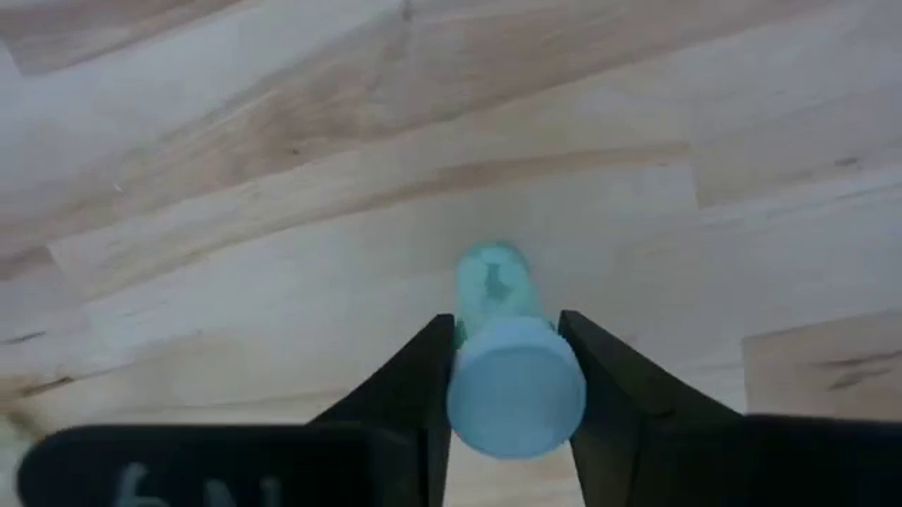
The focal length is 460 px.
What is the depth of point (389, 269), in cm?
14.7
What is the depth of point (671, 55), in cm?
11.9
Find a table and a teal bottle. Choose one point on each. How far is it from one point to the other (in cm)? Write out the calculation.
Table: pixel (212, 211), depth ≈ 14.8 cm
Teal bottle: pixel (503, 358), depth ≈ 8.0 cm
Offset in the image plane ≈ 9.3 cm
Depth offset = 14.8 − 8.0 = 6.8 cm
Distance = √(offset in the image plane² + depth offset²) = √(9.3² + 6.8²) = 11.5 cm
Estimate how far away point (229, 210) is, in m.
0.147
